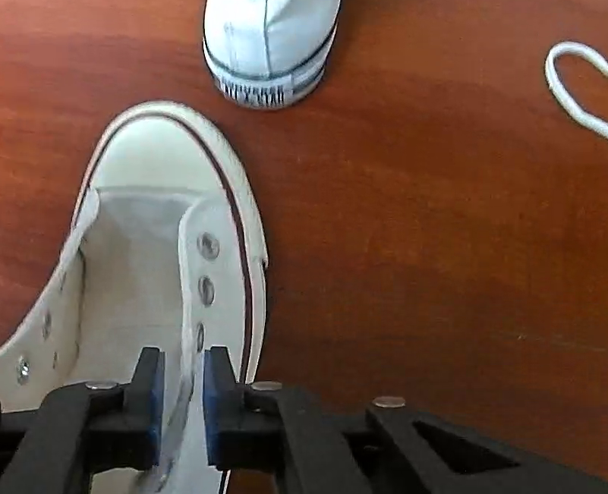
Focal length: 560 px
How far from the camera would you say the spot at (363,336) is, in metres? ~0.256 metres.
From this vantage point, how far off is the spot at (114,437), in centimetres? ~8.6 centimetres.
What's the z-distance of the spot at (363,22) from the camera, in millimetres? ~314 millimetres.
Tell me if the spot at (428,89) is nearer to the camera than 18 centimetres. No.
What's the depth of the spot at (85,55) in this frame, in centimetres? ~31.4 centimetres.
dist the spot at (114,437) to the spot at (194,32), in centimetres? ~28.1 centimetres.
